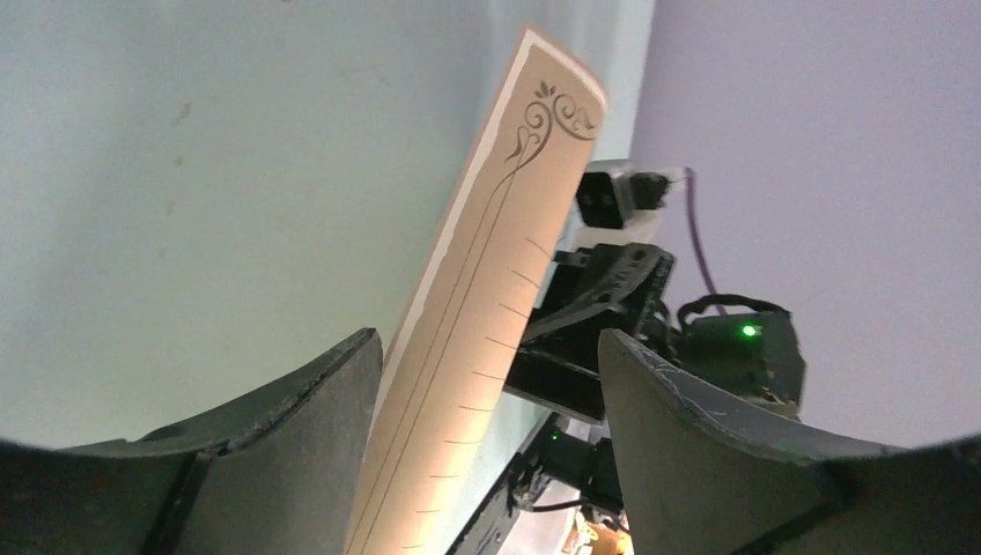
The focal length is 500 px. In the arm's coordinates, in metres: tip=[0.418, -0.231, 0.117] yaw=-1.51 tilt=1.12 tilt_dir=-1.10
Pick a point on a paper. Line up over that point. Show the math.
Paper: at (451, 353)
Spot straight below the gripper: (246, 266)
Error right in the image ≈ 0.009 m
Error up in the image ≈ -0.018 m
Image right, in the arm's axes = (cos(yaw), sin(yaw)) = (cos(-1.51), sin(-1.51)) = (0.061, -0.998)
Image up, in the arm's axes = (-sin(yaw), cos(yaw)) = (0.998, 0.061)
Move = error right × image right + error up × image up = 0.009 × (0.061, -0.998) + (-0.018) × (0.998, 0.061) = (-0.017, -0.010) m
Goal = tip + move = (0.418, -0.231) + (-0.017, -0.010) = (0.401, -0.241) m
Length of the move = √((-0.017)² + (-0.010)²) = 0.01972 m
Lined up to begin with (within 0.02 m)? 0.01972 < 0.02, so yes
